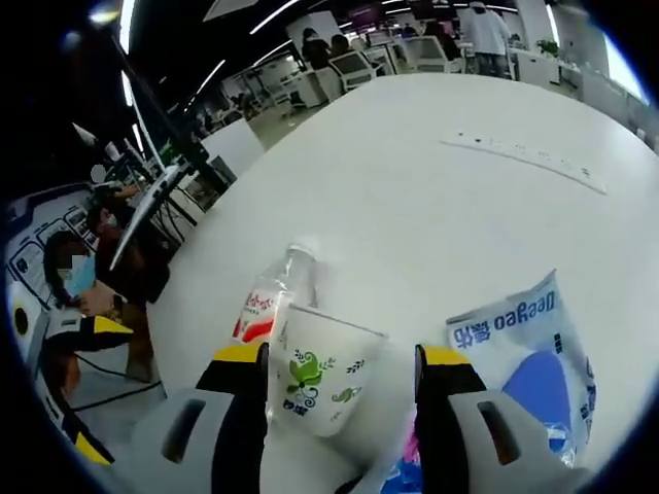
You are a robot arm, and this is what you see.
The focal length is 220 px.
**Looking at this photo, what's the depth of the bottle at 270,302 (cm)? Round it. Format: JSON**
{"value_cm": 16}

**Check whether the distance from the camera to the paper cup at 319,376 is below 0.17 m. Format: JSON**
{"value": true}

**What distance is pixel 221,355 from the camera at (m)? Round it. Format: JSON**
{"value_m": 0.08}

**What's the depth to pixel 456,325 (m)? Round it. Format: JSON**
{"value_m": 0.13}

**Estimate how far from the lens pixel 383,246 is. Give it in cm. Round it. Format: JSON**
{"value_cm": 22}

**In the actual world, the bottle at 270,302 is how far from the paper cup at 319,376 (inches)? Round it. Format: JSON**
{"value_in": 3}

